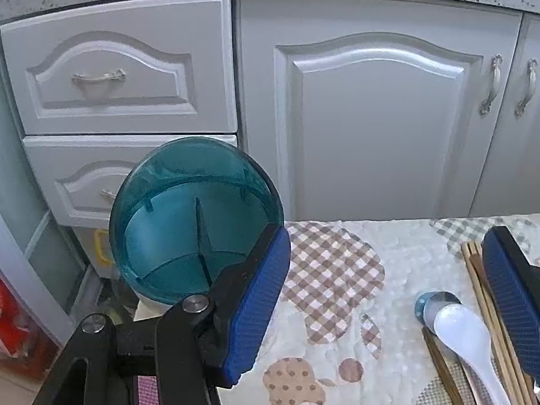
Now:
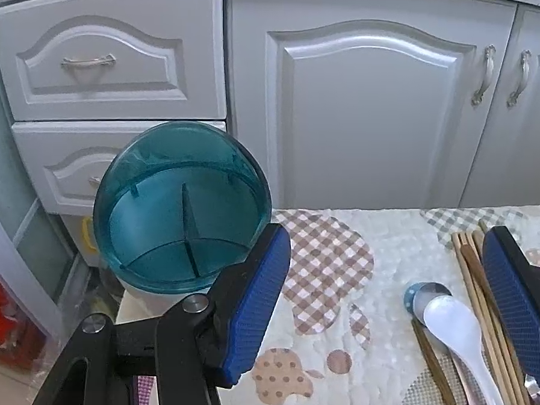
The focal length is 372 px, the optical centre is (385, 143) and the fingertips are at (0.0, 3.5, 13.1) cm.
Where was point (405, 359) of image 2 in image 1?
[416, 367]
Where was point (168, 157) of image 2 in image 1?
[181, 172]
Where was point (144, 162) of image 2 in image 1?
[158, 177]
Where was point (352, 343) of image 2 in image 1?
[363, 352]
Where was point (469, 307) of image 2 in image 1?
[479, 315]
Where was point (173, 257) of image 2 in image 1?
[187, 270]
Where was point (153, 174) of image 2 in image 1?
[167, 188]
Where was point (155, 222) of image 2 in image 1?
[169, 236]
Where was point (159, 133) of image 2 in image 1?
[172, 149]
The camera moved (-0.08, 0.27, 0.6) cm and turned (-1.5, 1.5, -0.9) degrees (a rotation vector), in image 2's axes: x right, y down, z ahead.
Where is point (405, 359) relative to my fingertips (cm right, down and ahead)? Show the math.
Match in image 1: (416, 367)
Lens distortion: too large to triangulate
Depth ≈ 25.9 cm
Right of the camera ≈ 1.6 cm
Down from the camera ≈ 17.1 cm
Offset = (right, down, depth) − fingertips = (1.6, 17.1, 25.9) − (0.0, 3.5, 13.1) = (1.6, 13.6, 12.8) cm
Would closing now pinch that exact spot? no
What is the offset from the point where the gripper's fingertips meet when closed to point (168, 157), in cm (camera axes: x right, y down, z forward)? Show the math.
Match in image 1: (181, 172)
Lens distortion: too large to triangulate
Depth ≈ 23.9 cm
Right of the camera ≈ -15.8 cm
Down from the camera ≈ 1.0 cm
Offset = (right, down, depth) − fingertips = (-15.8, 1.0, 23.9) − (0.0, 3.5, 13.1) = (-15.8, -2.5, 10.8) cm
Would closing now pinch that exact spot? no
